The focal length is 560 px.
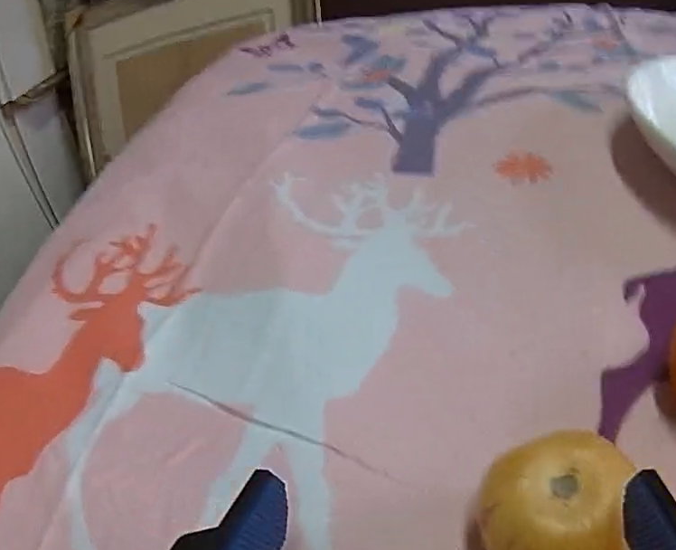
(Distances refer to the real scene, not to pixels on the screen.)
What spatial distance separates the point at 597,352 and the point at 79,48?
1.41 m

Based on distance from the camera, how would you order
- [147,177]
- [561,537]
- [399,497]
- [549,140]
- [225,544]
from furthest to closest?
[147,177] → [549,140] → [399,497] → [561,537] → [225,544]

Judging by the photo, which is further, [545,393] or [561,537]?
[545,393]

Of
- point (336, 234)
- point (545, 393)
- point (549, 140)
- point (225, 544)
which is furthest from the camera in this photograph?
point (549, 140)

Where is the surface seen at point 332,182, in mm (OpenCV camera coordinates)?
(-4, -51, 304)

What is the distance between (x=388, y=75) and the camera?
44.2 centimetres

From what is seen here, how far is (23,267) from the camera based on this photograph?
1193 millimetres

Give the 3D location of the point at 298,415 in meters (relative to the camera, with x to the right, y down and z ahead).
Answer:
(-0.014, 0.046, 0.182)

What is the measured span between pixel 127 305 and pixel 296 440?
0.12 metres

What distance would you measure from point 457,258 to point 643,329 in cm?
8.5

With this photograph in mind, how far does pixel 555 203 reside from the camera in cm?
25.7

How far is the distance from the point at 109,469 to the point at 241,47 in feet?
1.84

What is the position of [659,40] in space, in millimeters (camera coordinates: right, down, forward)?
(307, -249, 458)

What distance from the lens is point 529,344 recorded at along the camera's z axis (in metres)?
0.19

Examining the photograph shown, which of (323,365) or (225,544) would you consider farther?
(323,365)

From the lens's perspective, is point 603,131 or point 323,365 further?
point 603,131

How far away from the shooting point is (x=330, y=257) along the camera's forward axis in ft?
0.82

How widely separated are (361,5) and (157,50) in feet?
1.56

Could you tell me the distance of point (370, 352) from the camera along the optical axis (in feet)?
0.66

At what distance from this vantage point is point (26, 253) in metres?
1.21

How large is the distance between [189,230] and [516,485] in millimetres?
218

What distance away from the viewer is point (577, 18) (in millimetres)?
526

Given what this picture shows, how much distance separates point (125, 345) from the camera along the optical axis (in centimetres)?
22.4
